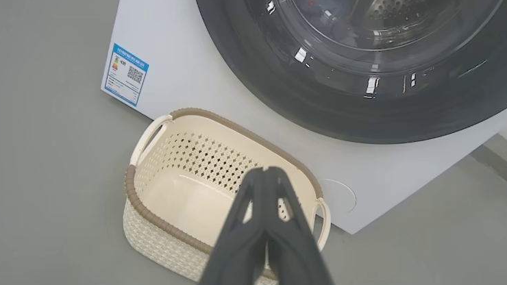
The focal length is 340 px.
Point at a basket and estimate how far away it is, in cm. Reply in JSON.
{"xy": [197, 152], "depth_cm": 55.8}
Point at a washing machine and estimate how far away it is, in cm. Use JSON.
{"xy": [362, 11], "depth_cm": 45.1}
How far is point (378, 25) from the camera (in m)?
0.451
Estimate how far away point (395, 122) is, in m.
0.438
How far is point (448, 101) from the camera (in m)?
0.418
